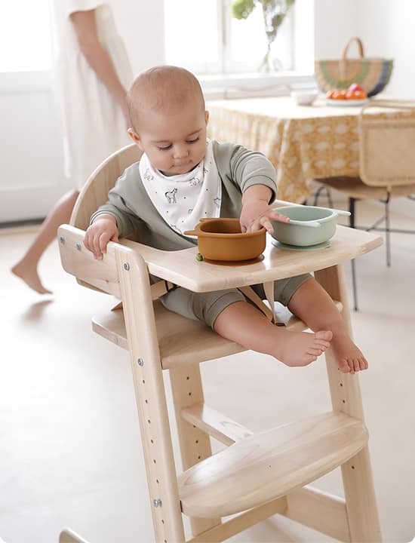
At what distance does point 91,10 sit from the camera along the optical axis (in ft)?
9.16

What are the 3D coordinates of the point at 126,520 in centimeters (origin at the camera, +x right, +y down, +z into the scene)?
(-18, 54, 163)

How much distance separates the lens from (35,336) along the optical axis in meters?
2.70

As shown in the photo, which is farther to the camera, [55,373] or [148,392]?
[55,373]

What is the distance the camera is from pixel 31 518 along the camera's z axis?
1647 mm

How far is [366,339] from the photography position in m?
2.55

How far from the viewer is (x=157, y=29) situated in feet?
13.9

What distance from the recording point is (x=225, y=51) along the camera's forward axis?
4.69 meters

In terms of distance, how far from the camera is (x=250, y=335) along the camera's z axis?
1.23 m

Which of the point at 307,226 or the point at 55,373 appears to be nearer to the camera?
the point at 307,226

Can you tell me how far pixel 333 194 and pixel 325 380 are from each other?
8.38ft

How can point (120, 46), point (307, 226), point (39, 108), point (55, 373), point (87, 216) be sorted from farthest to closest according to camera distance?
point (39, 108) > point (120, 46) > point (55, 373) > point (87, 216) > point (307, 226)

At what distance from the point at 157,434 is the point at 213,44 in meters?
3.86

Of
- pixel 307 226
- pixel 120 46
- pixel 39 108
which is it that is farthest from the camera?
pixel 39 108

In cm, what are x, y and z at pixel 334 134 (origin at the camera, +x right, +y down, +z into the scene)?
(49, -52, 287)

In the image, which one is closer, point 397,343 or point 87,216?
point 87,216

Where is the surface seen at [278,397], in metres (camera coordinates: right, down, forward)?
(0.20, 0.36, 2.15)

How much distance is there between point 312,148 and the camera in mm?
2848

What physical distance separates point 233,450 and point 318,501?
30 centimetres

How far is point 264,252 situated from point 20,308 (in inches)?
78.7

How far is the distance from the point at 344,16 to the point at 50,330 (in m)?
2.87

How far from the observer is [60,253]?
1.39 m

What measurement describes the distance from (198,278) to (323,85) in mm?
2680
